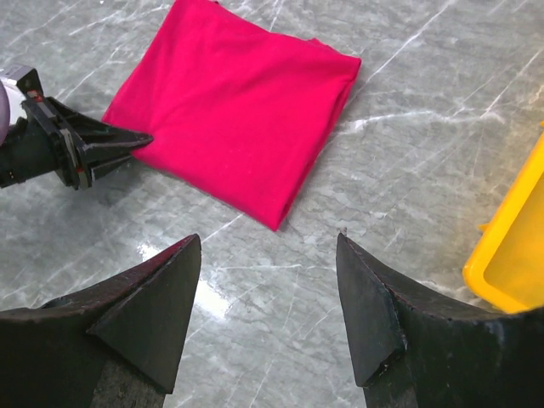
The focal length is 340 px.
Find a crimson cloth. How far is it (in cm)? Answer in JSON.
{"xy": [239, 101], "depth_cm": 38.8}
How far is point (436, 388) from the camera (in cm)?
6.0
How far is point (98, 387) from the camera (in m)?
0.070
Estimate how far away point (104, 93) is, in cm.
44.4
